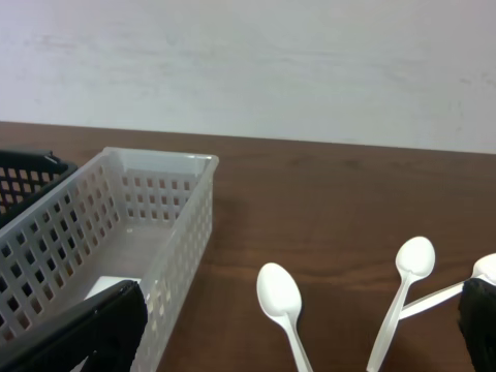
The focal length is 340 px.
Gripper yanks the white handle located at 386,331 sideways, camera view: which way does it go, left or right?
Left.
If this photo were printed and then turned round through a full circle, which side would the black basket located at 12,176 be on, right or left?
Left.
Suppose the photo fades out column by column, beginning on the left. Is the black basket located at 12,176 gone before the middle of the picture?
Yes.
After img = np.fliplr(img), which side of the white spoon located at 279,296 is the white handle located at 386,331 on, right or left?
Left.
